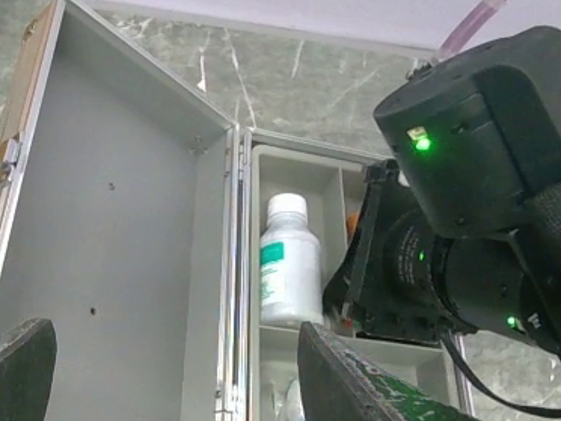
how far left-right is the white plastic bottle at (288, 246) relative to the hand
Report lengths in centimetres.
right 5.6 centimetres
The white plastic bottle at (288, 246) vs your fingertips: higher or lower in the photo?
higher
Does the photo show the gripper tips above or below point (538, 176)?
below
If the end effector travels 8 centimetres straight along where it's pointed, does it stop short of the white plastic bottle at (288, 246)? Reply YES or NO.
YES
